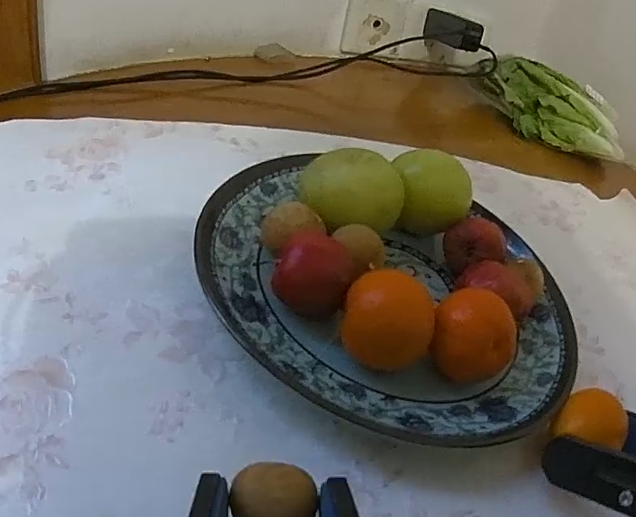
Operator: Camera distance of point (414,168)? Answer in mm. A rough figure will do.
Robot: 220
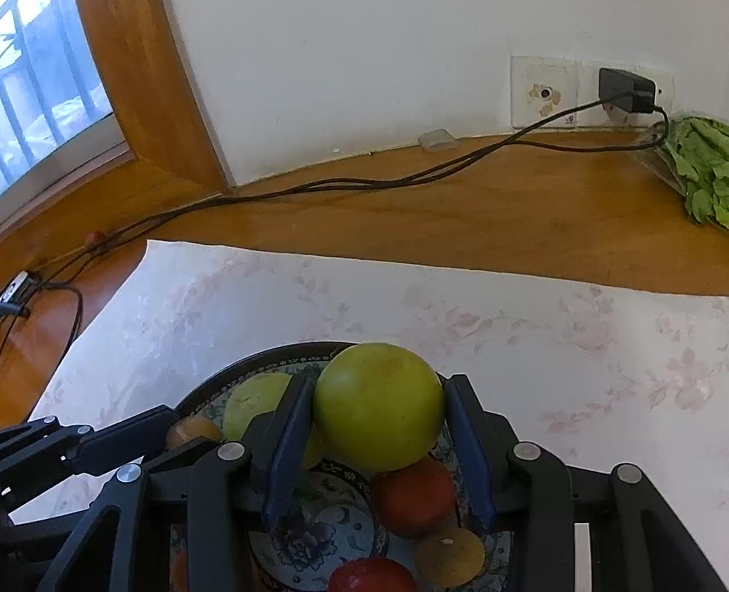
Operator: Camera distance of point (245,21)? Answer in mm. A rough figure will do.
Robot: 255
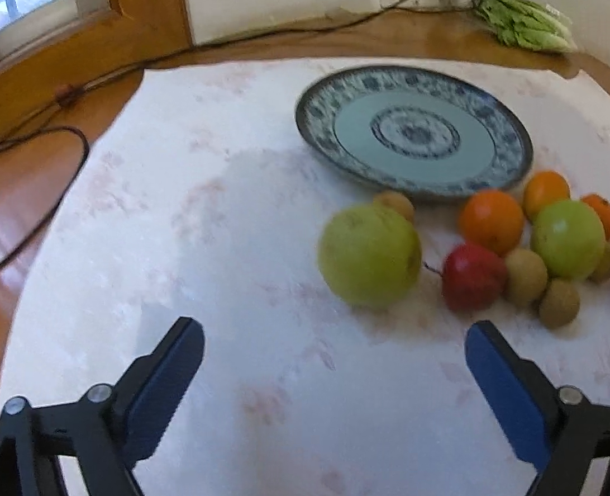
Operator: Camera distance of point (462,167)? Answer in mm. A rough figure will do.
Robot: 207
